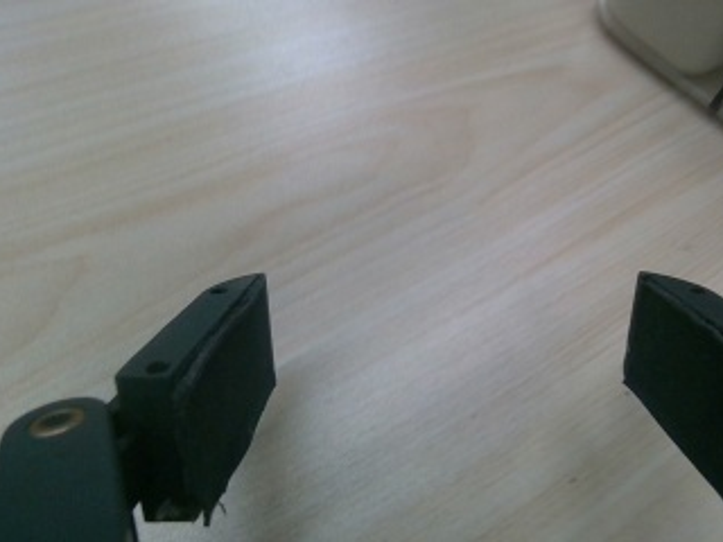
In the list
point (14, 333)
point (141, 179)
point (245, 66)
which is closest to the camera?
point (14, 333)

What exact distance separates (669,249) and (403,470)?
0.334 ft

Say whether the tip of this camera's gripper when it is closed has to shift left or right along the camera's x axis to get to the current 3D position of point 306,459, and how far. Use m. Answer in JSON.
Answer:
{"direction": "left", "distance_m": 0.031}

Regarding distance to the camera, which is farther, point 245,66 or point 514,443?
point 245,66

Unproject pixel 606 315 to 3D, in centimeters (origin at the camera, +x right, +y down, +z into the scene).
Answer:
(6.7, 1.2, 12.8)

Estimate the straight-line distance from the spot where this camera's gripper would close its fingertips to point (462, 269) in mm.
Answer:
26

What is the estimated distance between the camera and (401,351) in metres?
0.123

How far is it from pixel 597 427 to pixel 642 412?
13mm

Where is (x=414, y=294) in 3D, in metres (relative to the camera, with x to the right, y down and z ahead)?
(0.015, 0.006, 0.132)

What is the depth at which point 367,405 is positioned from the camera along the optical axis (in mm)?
117

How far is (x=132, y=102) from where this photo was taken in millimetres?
170

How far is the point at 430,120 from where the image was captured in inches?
6.55

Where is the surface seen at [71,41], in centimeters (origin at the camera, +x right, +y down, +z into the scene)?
(-10.5, -8.3, 18.6)

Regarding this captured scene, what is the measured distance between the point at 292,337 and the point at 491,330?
0.051m

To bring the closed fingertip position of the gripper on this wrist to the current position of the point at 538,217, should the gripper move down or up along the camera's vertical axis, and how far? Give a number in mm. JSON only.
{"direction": "up", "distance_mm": 24}

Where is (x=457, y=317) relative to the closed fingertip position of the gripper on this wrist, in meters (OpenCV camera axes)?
(0.007, 0.005, 0.016)

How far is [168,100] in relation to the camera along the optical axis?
0.560 feet

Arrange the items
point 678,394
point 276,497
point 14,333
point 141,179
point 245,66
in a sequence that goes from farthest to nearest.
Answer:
1. point 245,66
2. point 141,179
3. point 14,333
4. point 276,497
5. point 678,394

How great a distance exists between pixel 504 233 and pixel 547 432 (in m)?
0.057

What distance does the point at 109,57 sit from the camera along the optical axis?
0.182m

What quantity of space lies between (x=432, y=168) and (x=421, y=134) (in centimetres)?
1.5

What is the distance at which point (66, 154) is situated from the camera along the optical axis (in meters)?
0.157

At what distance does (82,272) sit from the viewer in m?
0.136

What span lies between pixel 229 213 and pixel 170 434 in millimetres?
91

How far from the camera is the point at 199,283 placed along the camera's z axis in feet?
0.440

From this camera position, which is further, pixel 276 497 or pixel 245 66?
pixel 245 66

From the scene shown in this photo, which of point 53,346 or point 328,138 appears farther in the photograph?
point 328,138
